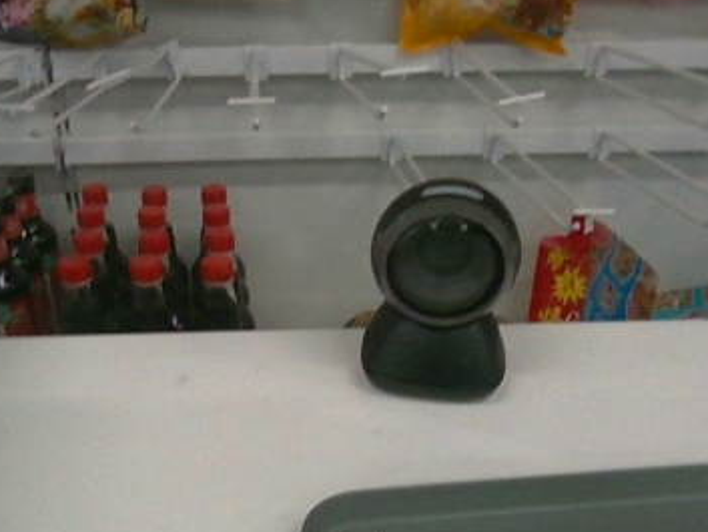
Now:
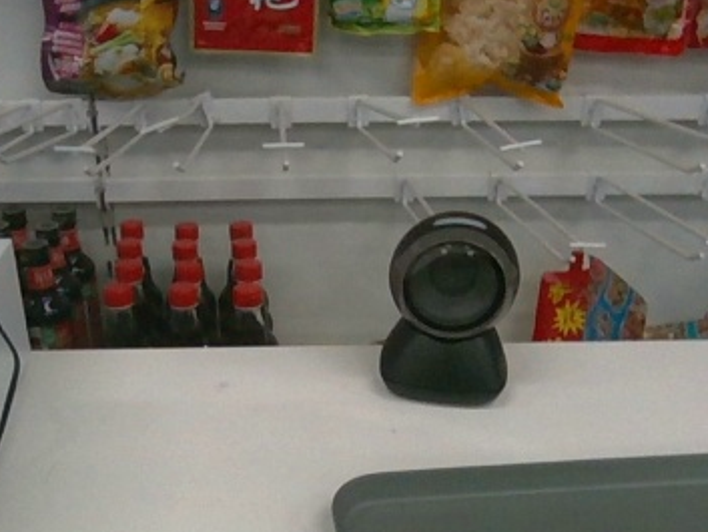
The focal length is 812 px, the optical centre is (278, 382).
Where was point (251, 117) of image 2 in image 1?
[223, 68]
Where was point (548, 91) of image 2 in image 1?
[550, 37]
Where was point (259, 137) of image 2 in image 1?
[230, 91]
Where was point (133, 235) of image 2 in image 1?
[95, 201]
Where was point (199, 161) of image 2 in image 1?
[165, 118]
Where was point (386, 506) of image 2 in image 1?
[365, 529]
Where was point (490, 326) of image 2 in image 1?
[486, 311]
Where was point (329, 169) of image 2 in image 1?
[310, 126]
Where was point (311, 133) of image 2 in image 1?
[289, 86]
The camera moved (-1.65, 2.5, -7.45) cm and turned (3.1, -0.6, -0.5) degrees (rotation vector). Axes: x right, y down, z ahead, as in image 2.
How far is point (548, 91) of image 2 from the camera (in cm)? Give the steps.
Match in image 1: (550, 37)
Lens distortion: small
With the camera's turn undone = (550, 37) rotated by (-3.1, 0.6, 0.5) degrees = (556, 89)
Disparity in x = 556 − 548 = 8 px, too small to triangulate
Estimated depth ≈ 96.3 cm
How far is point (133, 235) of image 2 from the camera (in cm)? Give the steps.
Match in image 1: (95, 201)
Lens distortion: small
With the camera's turn undone = (95, 201) rotated by (-3.1, 0.6, 0.5) degrees = (107, 245)
Disparity in x = 107 − 133 = -26 px
Pixels from centre = 107 − 278 = -171 px
Depth = (focal length × move right − pixels from centre × move ahead) / disparity = (812 × (-1.65) − (-171) × (-7.45)) / (-26) = (-1339.8 − 1273.95) / (-26) = -2613.75 / (-26) = 100.5 cm
